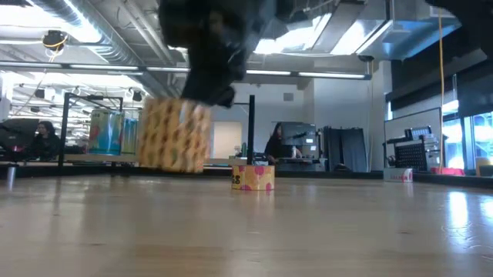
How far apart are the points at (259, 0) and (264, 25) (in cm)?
2.7
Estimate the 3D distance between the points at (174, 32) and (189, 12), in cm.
7.7
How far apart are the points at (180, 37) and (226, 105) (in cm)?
11.3
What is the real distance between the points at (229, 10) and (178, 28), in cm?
10.9
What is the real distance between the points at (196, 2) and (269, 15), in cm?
11.2
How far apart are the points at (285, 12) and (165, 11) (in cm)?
15.7
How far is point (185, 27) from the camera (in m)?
0.287
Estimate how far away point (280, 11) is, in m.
0.339
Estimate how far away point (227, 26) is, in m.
0.249
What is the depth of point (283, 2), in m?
0.326
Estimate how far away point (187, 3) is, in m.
0.220
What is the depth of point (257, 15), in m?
0.293
